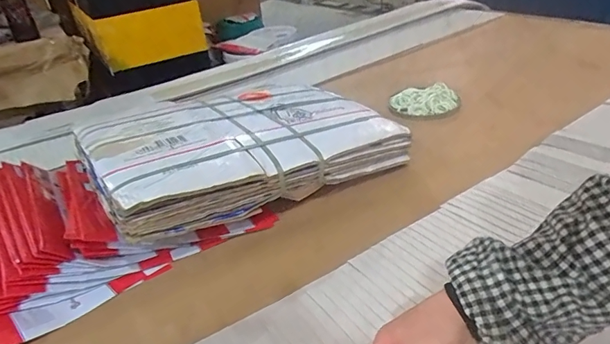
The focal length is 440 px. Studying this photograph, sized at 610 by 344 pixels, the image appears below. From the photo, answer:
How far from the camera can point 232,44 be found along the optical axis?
6.858ft

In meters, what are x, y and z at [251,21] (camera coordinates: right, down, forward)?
(-0.278, -0.787, 2.287)

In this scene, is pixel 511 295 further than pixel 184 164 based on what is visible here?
No

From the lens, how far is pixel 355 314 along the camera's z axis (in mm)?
519

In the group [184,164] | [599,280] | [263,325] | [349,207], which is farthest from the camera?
[349,207]

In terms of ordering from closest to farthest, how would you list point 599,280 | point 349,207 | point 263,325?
point 599,280, point 263,325, point 349,207

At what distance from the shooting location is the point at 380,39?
1.459 meters

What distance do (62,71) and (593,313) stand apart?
1.638 metres

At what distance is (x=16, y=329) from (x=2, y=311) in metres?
0.029

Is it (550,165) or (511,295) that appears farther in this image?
(550,165)

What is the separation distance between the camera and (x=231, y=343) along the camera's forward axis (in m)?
0.485

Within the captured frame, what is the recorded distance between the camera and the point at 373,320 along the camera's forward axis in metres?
0.508

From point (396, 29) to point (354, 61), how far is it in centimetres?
25.5

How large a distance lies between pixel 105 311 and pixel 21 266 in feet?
0.374

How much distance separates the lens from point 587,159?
27.84 inches

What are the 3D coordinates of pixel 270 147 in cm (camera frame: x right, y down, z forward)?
(-5.4, -3.8, 68.1)

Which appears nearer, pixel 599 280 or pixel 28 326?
pixel 599 280

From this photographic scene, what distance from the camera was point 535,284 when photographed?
34.4cm

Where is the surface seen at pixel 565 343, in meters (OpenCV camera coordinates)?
(0.221, 0.146, 0.370)

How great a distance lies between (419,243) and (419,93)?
0.499m

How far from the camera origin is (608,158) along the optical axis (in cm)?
69.7

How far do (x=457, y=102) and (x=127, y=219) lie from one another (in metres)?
0.758

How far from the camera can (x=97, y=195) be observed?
0.701 m
